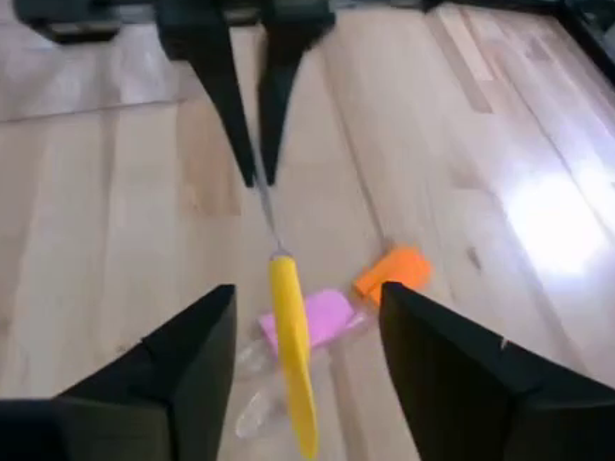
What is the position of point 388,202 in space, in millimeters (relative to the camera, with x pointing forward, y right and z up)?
(361, 62, 22)

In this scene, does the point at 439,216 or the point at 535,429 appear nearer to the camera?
the point at 535,429

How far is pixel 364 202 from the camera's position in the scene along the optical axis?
355mm

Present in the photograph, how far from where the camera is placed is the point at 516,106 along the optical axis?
1.581 ft

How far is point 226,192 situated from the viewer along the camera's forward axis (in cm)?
32.7

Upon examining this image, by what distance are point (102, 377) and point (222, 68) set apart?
0.527ft

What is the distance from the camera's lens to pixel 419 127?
0.424 m

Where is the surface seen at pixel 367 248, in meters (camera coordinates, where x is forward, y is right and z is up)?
(0.330, 0.042, -0.013)

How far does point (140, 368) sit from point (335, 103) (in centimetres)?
37.8

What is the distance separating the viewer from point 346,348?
28.2cm

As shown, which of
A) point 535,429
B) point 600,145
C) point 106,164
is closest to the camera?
point 535,429

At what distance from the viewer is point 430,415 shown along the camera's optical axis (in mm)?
83

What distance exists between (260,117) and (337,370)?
0.153 meters

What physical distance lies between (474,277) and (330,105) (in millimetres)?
191

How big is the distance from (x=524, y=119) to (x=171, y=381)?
490mm

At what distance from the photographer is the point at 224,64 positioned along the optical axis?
19.3 cm

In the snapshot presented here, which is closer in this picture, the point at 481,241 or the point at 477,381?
the point at 477,381

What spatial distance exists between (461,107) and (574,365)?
0.254 meters

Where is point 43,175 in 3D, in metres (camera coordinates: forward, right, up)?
(0.297, -0.179, 0.037)

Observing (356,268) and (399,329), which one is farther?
(356,268)

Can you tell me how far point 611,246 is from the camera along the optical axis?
395 mm

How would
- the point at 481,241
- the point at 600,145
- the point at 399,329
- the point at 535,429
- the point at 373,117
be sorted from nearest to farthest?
the point at 535,429, the point at 399,329, the point at 481,241, the point at 373,117, the point at 600,145

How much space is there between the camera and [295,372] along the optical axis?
6.04 inches
